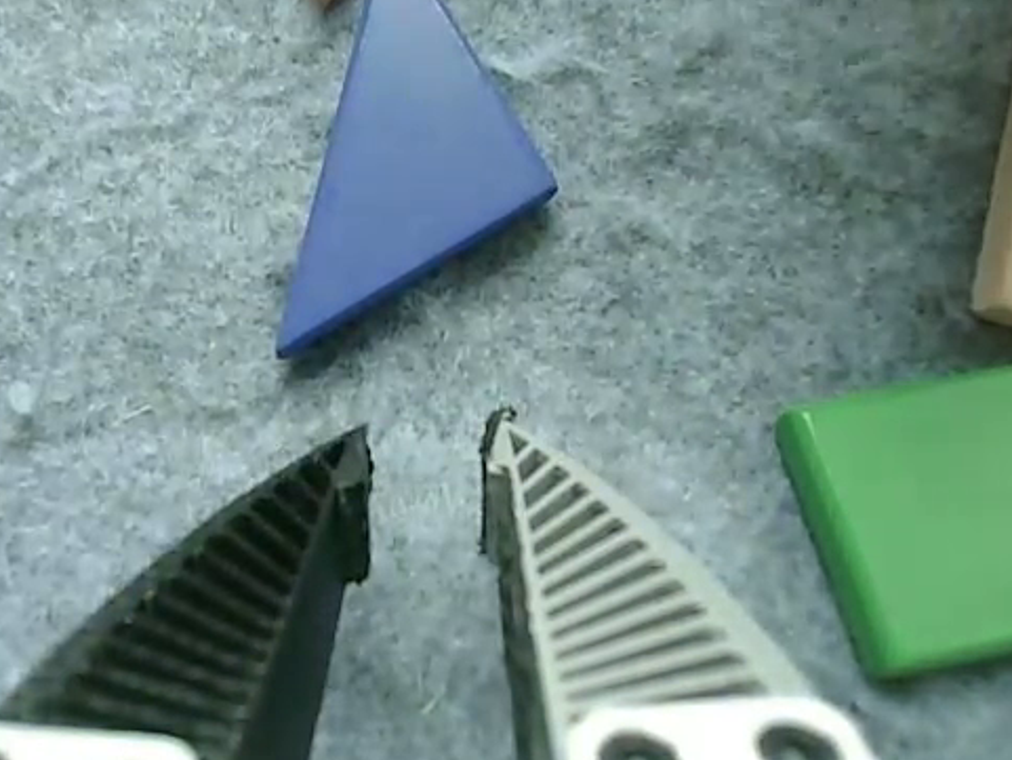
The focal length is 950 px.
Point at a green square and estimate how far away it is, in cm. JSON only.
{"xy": [941, 487], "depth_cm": 12.5}
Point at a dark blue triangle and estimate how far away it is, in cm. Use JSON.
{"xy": [432, 165], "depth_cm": 13.7}
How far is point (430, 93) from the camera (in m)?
0.14
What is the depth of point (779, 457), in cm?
13.6
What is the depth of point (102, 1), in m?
0.15
